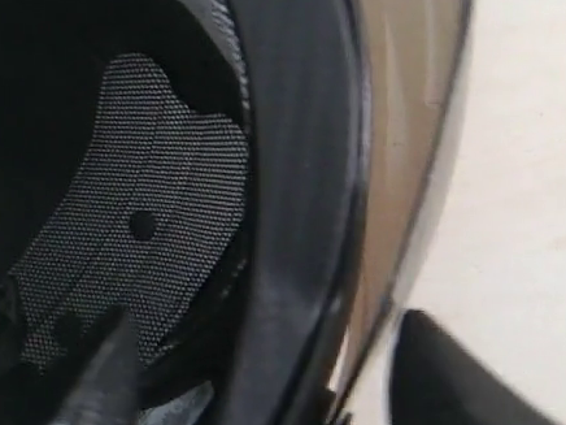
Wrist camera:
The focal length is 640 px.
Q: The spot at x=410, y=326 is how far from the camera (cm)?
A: Maybe 10.8 centimeters.
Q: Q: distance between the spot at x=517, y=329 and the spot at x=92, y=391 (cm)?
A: Looks like 15.4 centimeters.
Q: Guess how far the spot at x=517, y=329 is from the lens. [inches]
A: Somewhere near 8.0 inches.
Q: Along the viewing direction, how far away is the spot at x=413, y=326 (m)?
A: Estimated at 0.108 meters.
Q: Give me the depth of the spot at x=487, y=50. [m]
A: 0.213 meters or so.
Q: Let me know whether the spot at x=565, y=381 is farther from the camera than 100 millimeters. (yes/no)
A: yes
